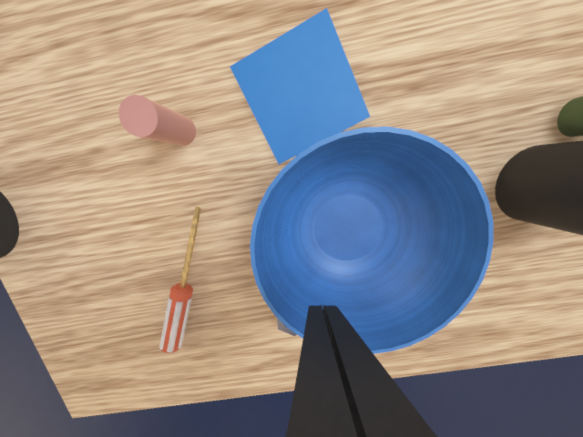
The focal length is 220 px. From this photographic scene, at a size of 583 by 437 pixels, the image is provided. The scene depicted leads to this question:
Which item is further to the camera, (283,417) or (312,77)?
(283,417)

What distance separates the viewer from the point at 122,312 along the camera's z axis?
24.4cm

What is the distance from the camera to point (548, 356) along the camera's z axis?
24.2cm

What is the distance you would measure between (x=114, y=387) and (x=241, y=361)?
16.3cm

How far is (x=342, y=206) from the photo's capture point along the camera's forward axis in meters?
0.208

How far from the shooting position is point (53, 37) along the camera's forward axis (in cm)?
18.7

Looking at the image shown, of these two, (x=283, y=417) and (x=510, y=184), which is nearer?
(x=510, y=184)

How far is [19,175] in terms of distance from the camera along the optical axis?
0.213 meters

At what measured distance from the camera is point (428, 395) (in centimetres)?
112.2

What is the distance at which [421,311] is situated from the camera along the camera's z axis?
177 mm

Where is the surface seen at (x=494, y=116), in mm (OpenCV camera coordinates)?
(175, -89, 191)

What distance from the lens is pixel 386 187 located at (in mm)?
195

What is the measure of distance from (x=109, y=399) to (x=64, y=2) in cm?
41.2

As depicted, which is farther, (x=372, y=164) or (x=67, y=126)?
(x=67, y=126)

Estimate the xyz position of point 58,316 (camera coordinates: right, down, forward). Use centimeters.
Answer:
(-26.1, 11.0, 24.8)

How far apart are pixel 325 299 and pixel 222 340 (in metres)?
0.134

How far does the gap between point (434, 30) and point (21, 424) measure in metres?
2.350
